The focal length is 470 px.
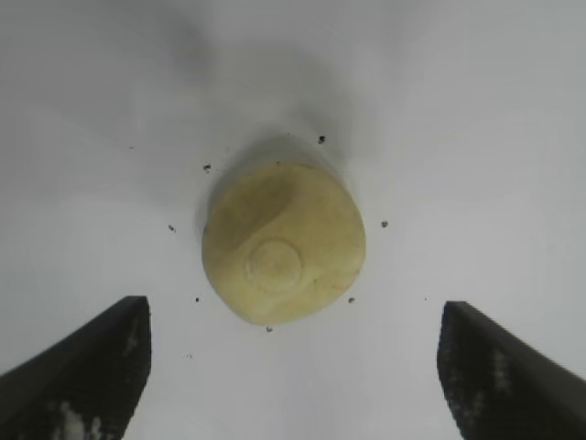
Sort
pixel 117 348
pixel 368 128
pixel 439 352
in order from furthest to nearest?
pixel 368 128 > pixel 439 352 > pixel 117 348

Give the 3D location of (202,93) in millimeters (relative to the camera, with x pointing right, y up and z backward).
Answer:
(-37, 46, -187)

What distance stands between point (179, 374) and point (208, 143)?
4.06 inches

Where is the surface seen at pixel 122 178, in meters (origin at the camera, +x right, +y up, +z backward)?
(-0.071, 0.013, -0.193)

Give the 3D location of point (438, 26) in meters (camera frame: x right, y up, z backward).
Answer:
(0.055, 0.071, -0.183)

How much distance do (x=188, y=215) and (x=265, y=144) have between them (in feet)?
0.14

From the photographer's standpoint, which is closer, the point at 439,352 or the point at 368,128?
the point at 439,352

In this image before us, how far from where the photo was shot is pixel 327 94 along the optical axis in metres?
0.19

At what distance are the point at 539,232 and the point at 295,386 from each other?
0.12 m

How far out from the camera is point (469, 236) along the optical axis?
0.20 m

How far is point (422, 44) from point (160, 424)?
0.20m

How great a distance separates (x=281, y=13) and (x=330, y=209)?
0.261 feet

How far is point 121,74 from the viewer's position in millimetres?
186

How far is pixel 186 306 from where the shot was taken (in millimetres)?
203

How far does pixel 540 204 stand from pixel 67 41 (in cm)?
20.0

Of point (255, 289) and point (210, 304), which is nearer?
point (255, 289)

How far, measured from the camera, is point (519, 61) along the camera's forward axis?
18.5 centimetres

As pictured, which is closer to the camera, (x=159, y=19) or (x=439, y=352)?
(x=439, y=352)

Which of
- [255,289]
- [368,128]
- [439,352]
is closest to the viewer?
[439,352]

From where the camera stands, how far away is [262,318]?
0.17 metres

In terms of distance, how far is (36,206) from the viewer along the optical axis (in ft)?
0.64

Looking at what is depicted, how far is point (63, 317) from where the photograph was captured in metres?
0.20

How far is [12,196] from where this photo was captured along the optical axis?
19.5 centimetres
